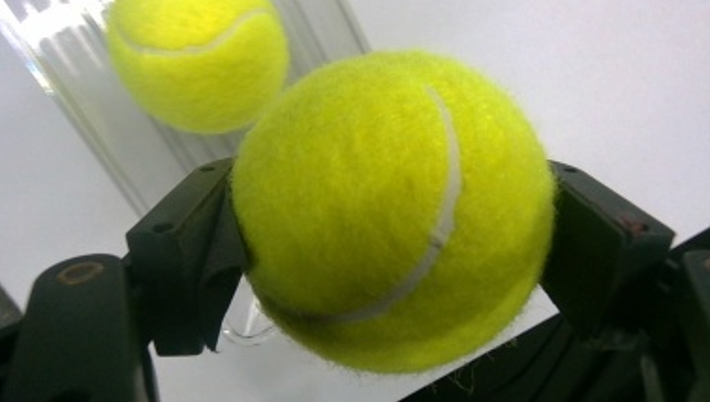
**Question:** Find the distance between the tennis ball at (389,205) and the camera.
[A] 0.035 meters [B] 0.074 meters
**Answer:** [B]

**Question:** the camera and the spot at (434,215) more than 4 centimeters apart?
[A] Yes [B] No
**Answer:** [A]

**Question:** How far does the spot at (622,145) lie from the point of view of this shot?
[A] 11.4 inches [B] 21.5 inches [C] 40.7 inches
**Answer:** [A]

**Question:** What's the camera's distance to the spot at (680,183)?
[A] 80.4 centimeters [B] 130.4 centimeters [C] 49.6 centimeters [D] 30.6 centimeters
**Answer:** [D]

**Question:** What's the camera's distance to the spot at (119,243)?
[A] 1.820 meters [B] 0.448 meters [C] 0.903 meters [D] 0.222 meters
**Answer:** [D]

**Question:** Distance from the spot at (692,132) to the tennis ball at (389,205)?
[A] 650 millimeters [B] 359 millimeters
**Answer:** [B]

